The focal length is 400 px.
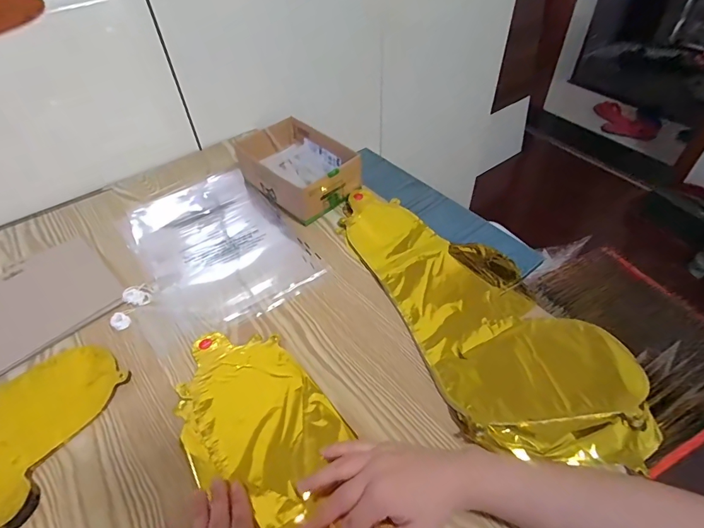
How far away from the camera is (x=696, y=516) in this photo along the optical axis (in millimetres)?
319

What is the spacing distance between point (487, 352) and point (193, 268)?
40.2 cm

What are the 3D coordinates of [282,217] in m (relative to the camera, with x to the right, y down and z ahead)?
(-0.110, -0.074, 0.642)

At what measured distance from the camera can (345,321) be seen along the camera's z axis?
0.51 meters

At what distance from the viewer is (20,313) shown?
527mm

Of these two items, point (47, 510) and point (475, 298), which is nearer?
point (47, 510)

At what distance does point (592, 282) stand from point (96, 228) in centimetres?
93.2

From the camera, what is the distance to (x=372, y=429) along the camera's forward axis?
416 millimetres

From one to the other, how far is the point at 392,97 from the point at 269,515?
1114 mm

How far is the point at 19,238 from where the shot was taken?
0.63 meters

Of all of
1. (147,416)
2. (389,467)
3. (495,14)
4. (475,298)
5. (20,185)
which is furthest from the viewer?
(495,14)

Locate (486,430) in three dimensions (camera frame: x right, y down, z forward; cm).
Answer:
(13.4, 16.6, 40.6)

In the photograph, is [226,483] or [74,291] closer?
[226,483]

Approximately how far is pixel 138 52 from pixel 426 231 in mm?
540

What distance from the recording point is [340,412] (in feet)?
1.41

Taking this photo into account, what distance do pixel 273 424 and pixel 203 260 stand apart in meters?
0.27

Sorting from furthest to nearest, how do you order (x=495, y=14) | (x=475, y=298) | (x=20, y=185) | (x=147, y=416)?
1. (x=495, y=14)
2. (x=20, y=185)
3. (x=475, y=298)
4. (x=147, y=416)

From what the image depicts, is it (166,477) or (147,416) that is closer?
(166,477)

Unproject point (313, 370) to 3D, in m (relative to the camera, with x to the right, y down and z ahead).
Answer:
(-0.043, 0.121, 0.461)

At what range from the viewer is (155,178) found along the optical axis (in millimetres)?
736

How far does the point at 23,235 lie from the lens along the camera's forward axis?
0.63 metres

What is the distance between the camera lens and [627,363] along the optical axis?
1.516 feet

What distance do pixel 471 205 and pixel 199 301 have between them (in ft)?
3.14
